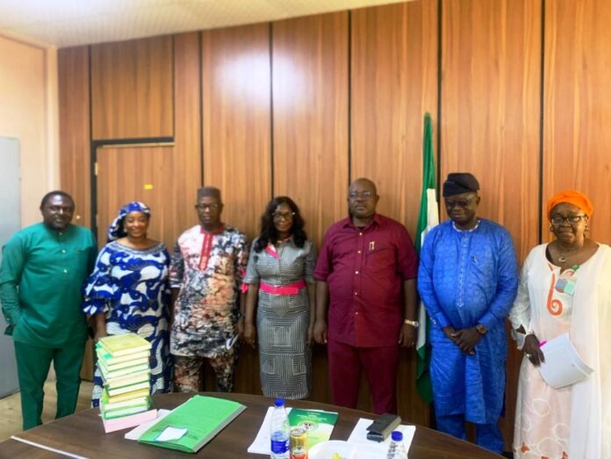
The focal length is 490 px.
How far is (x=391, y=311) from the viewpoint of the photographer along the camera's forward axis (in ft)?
9.76

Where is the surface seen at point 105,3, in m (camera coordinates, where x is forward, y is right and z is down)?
(3.37, -1.37, -1.55)

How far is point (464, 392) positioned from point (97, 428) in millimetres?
1847

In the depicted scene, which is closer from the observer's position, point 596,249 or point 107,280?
point 596,249

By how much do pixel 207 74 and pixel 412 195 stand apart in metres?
1.89

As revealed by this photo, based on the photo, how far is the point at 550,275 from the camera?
7.86 ft

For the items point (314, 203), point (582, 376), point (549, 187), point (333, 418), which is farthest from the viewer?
point (314, 203)

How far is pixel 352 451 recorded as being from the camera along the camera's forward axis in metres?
1.60

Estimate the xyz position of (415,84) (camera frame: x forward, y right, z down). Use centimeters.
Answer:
(330, 74, -97)

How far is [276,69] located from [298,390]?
2310mm

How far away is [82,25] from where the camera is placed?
12.6 feet

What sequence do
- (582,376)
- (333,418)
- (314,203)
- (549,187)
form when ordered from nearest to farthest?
(333,418) → (582,376) → (549,187) → (314,203)

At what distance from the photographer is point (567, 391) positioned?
7.78ft

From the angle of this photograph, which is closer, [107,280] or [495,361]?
[495,361]

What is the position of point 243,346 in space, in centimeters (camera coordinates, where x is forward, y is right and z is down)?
(379, -48, 91)

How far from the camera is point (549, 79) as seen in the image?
2992 mm

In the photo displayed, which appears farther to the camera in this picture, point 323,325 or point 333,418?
point 323,325

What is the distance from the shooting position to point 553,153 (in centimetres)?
300

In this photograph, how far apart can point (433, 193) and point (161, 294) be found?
190 cm

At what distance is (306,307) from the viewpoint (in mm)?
3225

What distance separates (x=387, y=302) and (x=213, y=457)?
1.59 m

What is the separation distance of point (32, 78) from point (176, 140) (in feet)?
4.94

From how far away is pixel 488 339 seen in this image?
8.54 feet
